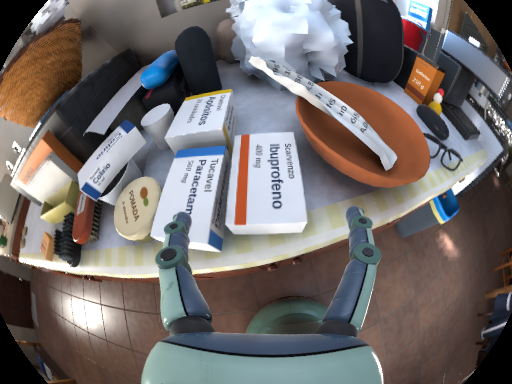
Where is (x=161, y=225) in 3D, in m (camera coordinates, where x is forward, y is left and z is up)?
(0.139, 0.087, -0.031)

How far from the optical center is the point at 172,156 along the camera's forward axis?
237mm

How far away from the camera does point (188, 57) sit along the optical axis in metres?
0.19

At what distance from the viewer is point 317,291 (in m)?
0.79

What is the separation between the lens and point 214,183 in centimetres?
15.5

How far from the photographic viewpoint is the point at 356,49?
24.6cm

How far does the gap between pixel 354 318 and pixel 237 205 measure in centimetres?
12.8

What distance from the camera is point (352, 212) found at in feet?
0.26

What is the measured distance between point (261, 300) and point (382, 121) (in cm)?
94.2

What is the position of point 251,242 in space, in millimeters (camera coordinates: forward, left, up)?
(164, 4, -50)

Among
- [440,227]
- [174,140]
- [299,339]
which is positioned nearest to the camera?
[299,339]

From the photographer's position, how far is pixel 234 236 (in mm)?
169

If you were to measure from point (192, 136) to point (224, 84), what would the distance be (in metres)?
0.24

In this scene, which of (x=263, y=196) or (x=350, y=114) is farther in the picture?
(x=350, y=114)

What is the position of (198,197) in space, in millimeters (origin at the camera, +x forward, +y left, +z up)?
(149, 52, -5)

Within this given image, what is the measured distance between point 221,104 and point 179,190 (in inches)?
4.76

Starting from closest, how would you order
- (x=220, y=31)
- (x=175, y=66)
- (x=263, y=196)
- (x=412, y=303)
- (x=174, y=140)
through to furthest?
1. (x=263, y=196)
2. (x=174, y=140)
3. (x=175, y=66)
4. (x=220, y=31)
5. (x=412, y=303)

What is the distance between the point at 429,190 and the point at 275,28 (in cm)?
33.2

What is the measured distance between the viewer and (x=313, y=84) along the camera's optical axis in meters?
0.18

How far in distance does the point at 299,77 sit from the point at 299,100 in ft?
0.12

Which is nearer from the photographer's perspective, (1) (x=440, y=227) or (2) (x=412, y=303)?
(2) (x=412, y=303)

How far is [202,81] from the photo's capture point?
237mm

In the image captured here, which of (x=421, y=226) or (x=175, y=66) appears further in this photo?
(x=421, y=226)
